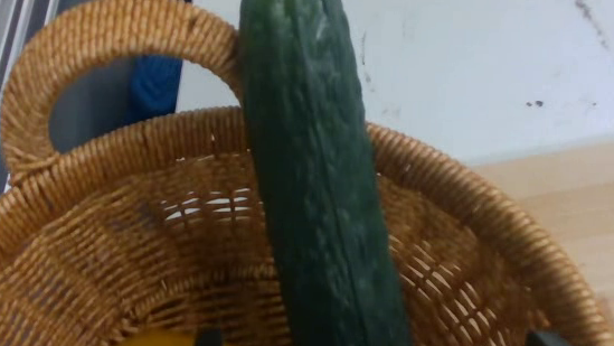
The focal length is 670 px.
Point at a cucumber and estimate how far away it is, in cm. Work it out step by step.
Pixel: (312, 150)
Edges: (267, 220), (379, 197)
Size in the image = √((379 − 267)² + (220 − 197)²) = 114 px
True size ≈ 3.7 cm
Depth = focal length × true size ÷ size in the image = 670 × 3.7 ÷ 114 = 21.7 cm
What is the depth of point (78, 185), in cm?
26.9
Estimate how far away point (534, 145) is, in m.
0.334
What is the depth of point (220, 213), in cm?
29.2
